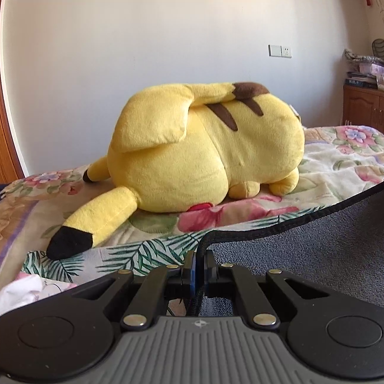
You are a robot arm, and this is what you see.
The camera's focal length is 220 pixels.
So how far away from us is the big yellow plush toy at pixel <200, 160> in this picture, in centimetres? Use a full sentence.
The big yellow plush toy at pixel <200, 160> sits 34.2 centimetres from the camera.
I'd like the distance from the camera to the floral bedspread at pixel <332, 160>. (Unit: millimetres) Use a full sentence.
The z-distance from the camera to the floral bedspread at pixel <332, 160> is 514 millimetres.
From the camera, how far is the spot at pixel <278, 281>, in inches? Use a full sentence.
From the lens, the spot at pixel <278, 281> is about 3.1 inches away.
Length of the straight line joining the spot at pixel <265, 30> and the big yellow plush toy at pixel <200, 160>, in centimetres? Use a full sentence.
The 3D distance between the spot at pixel <265, 30> and the big yellow plush toy at pixel <200, 160> comes to 129.3 centimetres.
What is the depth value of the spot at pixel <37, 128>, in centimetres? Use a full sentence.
The spot at pixel <37, 128> is at a depth of 117.2 centimetres.
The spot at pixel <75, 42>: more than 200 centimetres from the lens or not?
no
